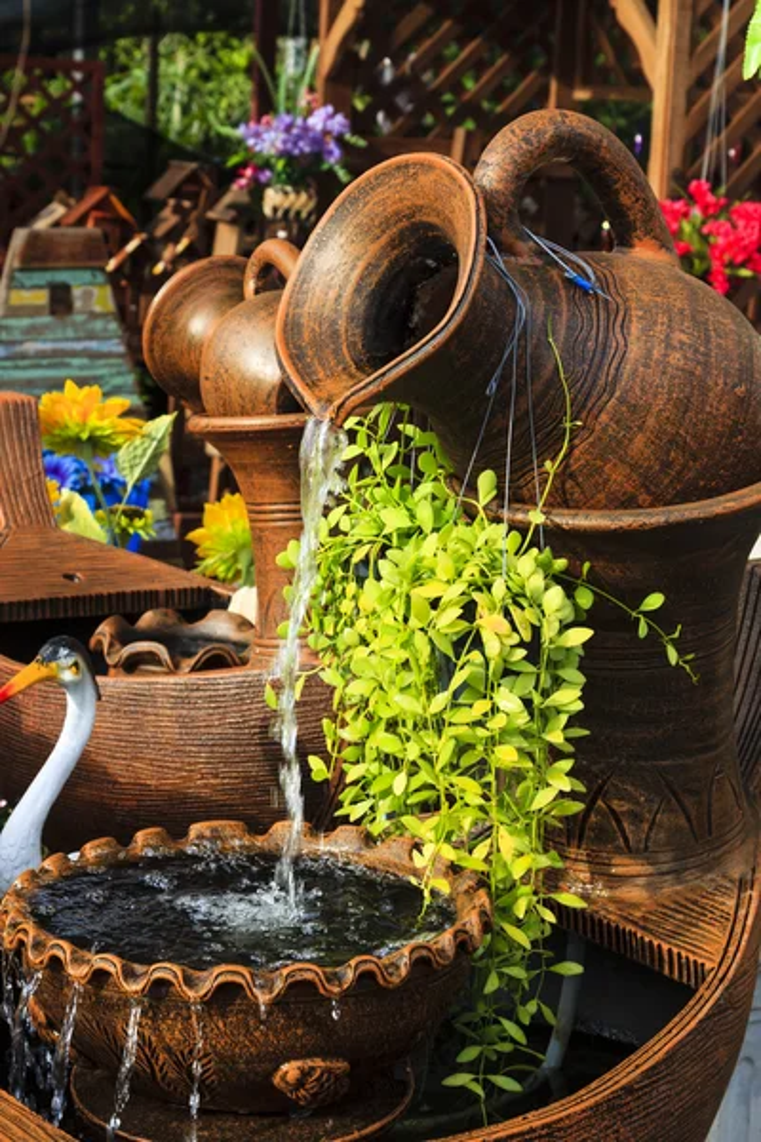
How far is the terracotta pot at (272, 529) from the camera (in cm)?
252.9
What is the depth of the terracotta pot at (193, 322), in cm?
284.6
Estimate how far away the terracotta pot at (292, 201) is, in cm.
757.0
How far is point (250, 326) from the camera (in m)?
2.543
